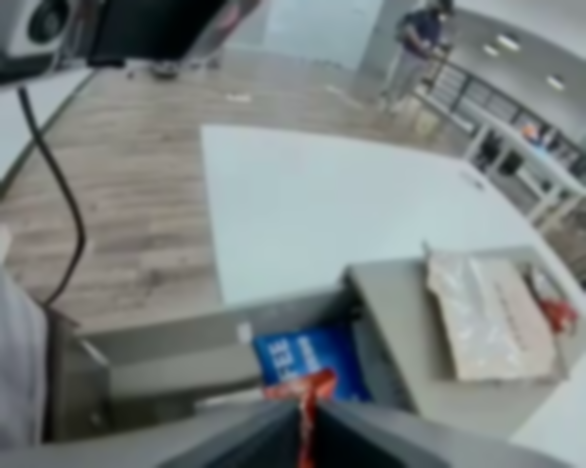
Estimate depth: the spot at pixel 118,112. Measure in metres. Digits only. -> 1.86
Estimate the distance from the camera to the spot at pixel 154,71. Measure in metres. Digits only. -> 2.65
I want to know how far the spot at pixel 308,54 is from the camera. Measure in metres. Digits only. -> 4.64
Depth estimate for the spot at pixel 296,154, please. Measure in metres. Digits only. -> 0.35
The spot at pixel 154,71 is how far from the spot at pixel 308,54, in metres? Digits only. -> 3.11
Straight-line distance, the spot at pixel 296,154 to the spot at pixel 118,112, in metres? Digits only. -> 2.22
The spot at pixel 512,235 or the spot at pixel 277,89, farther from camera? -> spot at pixel 277,89
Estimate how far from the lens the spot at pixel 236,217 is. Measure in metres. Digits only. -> 0.24
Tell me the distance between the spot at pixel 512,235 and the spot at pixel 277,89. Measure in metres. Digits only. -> 3.14
